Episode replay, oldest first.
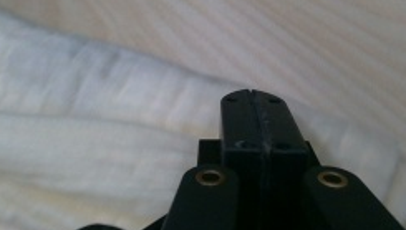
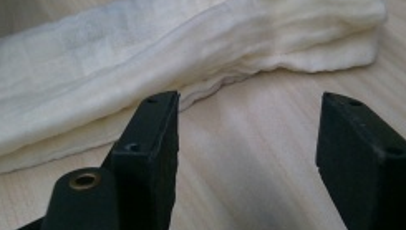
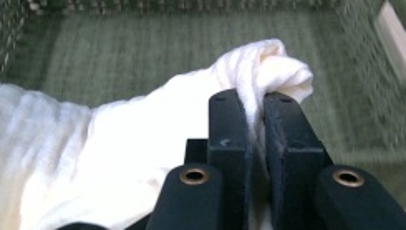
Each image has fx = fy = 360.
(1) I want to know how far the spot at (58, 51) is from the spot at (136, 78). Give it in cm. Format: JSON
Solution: {"value_cm": 9.4}
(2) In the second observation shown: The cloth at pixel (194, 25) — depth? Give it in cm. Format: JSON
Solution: {"value_cm": 14.4}
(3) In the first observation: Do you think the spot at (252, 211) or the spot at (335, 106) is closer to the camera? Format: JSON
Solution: {"value": "spot at (252, 211)"}
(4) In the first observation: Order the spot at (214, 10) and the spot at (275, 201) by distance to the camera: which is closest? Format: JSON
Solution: {"value": "spot at (275, 201)"}
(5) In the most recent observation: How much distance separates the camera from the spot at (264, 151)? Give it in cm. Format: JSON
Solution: {"value_cm": 9.3}
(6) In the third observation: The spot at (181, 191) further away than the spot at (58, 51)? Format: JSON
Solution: {"value": false}
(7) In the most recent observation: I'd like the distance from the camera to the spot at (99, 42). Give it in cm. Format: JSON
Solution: {"value_cm": 40.1}
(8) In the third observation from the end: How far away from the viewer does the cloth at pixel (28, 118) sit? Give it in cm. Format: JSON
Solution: {"value_cm": 10.9}
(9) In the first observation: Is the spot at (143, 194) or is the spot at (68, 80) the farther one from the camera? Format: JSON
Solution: {"value": "spot at (68, 80)"}
